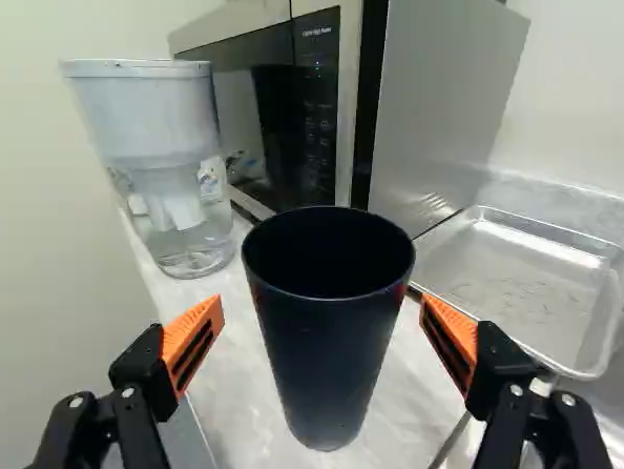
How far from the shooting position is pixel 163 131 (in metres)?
0.255

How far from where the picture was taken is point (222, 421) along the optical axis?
0.673 ft

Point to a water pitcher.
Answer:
(172, 172)

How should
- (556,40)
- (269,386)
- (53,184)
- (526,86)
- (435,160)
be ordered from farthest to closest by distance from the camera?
1. (53,184)
2. (526,86)
3. (556,40)
4. (435,160)
5. (269,386)

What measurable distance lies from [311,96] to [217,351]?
0.279m

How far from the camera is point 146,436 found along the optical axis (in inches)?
3.37

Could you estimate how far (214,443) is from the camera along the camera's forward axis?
191 millimetres

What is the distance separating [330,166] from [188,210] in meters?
0.186

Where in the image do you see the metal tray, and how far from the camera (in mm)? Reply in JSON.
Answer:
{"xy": [529, 283], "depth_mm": 320}

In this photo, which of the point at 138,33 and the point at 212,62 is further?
the point at 138,33

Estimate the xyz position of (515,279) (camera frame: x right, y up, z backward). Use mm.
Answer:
(280, -62, -329)

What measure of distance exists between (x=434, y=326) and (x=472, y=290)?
20.4 centimetres

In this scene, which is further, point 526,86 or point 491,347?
point 526,86

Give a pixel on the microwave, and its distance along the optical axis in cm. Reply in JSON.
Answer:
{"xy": [435, 98], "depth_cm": 27.3}

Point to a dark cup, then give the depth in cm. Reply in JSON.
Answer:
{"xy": [330, 346], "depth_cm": 10.6}

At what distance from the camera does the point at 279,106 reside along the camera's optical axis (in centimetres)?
29.4

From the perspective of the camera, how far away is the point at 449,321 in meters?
0.137

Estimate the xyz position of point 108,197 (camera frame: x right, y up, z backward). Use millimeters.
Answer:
(-488, 89, -611)

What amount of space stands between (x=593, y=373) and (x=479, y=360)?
0.621ft

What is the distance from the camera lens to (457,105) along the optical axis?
309 mm

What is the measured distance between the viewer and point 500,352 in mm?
107
